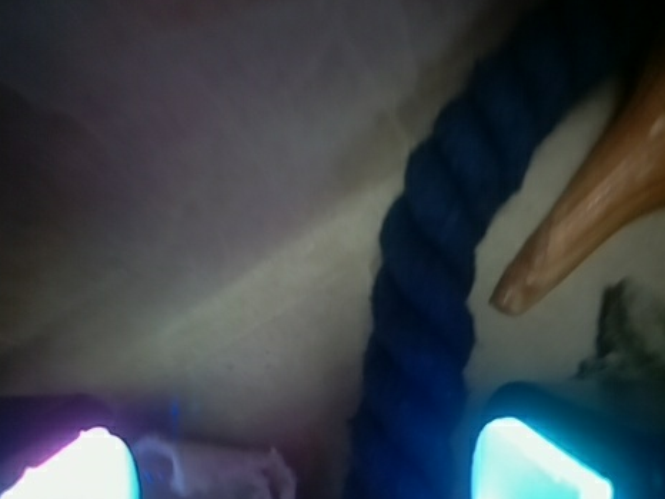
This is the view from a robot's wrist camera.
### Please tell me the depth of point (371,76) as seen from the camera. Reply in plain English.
The distance between the lens and point (371,76) is 8.7 cm.

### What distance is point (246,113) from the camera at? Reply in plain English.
From where the picture was taken, point (246,113) is about 8.2 cm away.

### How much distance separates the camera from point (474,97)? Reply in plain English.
From where the picture was taken, point (474,97) is about 8.6 cm away.

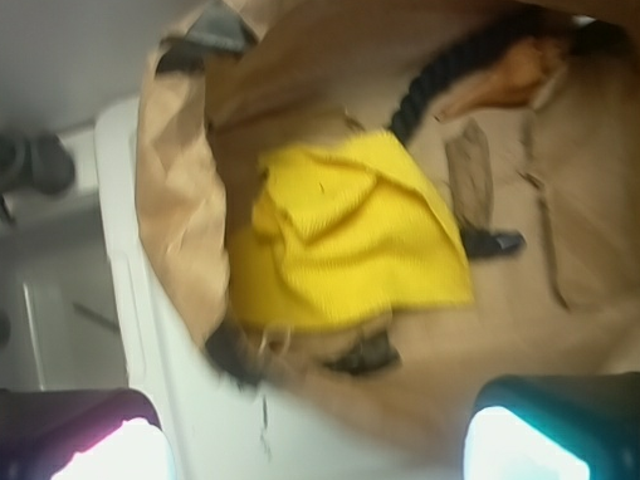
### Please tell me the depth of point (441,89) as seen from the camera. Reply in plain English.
The distance between the lens and point (441,89) is 25.7 cm.

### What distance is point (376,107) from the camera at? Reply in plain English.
From where the picture was taken, point (376,107) is about 26.7 cm away.

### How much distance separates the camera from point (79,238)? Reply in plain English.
From where the picture was taken, point (79,238) is about 32.4 cm away.

